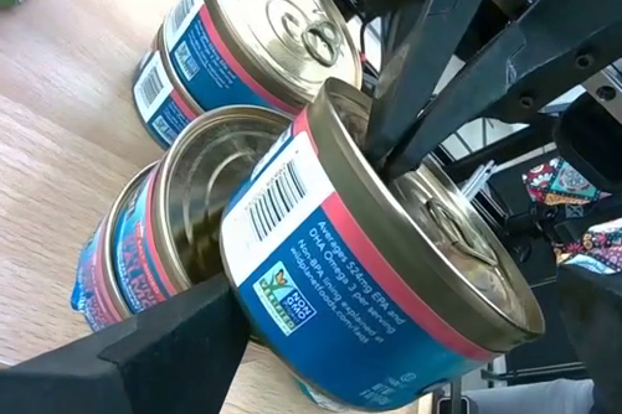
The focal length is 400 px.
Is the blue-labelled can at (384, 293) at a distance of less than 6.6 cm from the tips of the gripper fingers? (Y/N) Y.
